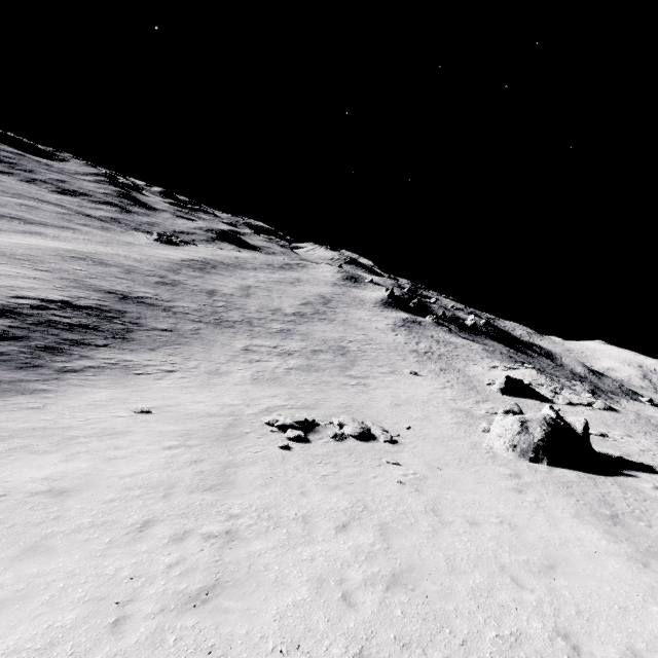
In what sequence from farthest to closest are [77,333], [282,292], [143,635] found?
[282,292]
[77,333]
[143,635]

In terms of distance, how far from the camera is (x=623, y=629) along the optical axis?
668 cm

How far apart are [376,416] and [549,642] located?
15.2m

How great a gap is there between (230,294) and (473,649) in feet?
197

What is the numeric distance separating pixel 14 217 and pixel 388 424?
100982mm

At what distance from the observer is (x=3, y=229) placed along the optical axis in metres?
61.2

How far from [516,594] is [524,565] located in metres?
1.25

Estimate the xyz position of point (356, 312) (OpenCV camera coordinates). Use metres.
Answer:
(6.19, -3.85, 74.75)

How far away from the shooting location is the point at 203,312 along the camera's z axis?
145ft

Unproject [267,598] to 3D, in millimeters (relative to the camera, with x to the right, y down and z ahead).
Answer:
(-1225, 5403, 6586)

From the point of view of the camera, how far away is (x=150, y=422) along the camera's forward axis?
15.5 metres

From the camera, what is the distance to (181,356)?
28156mm

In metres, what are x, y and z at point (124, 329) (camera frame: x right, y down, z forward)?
(-18.15, 0.05, 29.27)

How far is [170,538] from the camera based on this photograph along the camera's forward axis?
809 cm

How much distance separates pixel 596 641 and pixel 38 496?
13.6 m

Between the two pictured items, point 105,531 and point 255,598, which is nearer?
point 255,598

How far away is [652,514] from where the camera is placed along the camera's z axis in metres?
11.9

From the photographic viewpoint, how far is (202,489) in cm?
1041

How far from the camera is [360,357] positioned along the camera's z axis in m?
44.9

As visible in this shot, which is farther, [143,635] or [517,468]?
[517,468]

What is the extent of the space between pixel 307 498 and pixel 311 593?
3813 millimetres

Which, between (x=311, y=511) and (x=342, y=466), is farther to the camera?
(x=342, y=466)

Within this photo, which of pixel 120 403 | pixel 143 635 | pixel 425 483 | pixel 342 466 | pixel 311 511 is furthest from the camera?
pixel 120 403
